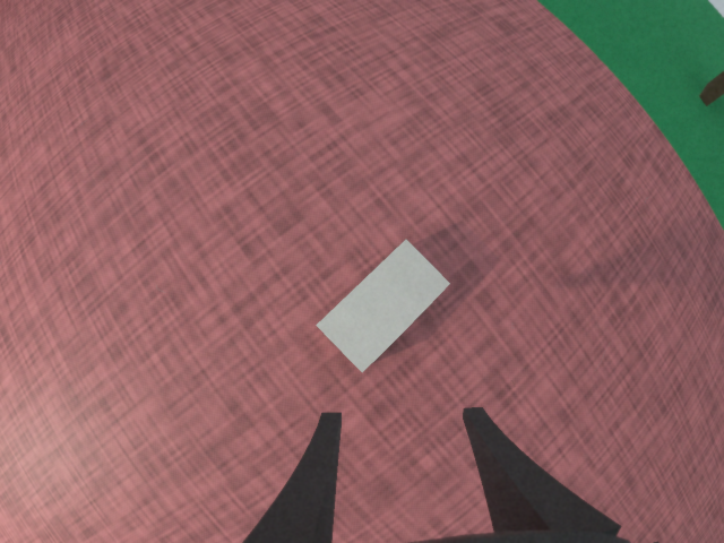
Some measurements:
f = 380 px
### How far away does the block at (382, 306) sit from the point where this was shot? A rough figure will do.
18cm

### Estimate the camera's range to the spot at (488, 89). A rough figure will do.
24cm

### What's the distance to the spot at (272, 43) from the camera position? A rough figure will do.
24cm

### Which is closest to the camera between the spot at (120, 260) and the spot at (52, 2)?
the spot at (120, 260)

